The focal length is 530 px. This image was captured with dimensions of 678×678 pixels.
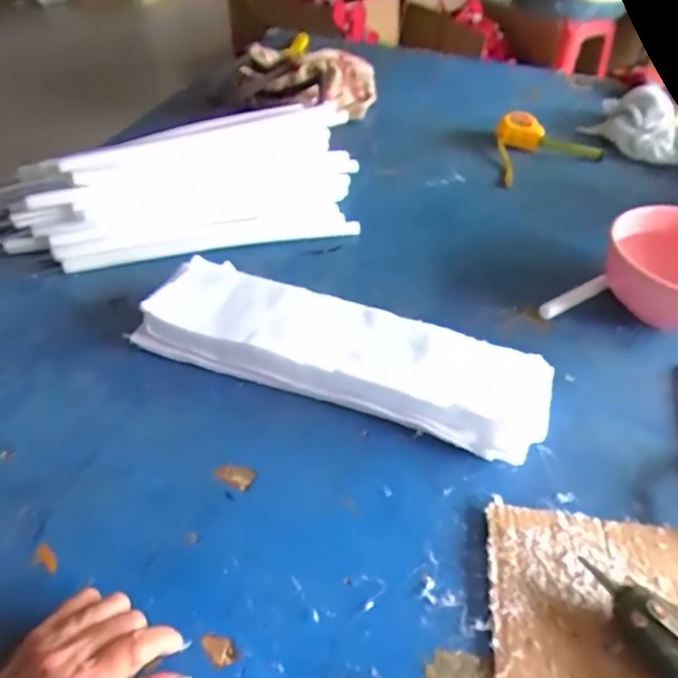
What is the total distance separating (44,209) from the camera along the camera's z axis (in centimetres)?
58.6

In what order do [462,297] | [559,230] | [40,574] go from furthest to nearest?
1. [559,230]
2. [462,297]
3. [40,574]

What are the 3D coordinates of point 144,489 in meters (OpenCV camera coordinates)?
(-0.152, 0.117, 0.415)

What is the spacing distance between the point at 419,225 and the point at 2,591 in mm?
519

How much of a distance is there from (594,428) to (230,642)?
1.080 feet

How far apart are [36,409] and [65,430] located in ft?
0.121

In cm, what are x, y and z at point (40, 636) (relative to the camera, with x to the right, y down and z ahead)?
(-16.7, 16.6, 29.8)

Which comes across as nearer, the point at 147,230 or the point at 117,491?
the point at 117,491

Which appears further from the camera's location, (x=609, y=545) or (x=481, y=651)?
(x=609, y=545)

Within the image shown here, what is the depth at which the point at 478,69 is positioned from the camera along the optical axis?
973 mm

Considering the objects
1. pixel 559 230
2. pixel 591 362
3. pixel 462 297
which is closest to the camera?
pixel 591 362

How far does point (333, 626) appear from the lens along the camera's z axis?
0.341 metres

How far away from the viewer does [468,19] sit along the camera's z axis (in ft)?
5.960

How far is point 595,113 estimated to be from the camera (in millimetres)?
850

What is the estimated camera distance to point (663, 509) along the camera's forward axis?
0.400 m

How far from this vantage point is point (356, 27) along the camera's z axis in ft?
5.598

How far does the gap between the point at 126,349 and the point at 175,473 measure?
14.6 centimetres

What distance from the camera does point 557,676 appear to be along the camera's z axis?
12.50 inches

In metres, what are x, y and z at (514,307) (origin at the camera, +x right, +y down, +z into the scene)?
(0.184, -0.033, 0.558)

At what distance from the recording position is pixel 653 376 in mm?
495

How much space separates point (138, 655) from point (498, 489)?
26.8 centimetres

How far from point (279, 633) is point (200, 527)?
9.7 centimetres

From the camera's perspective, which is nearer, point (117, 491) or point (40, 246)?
point (117, 491)
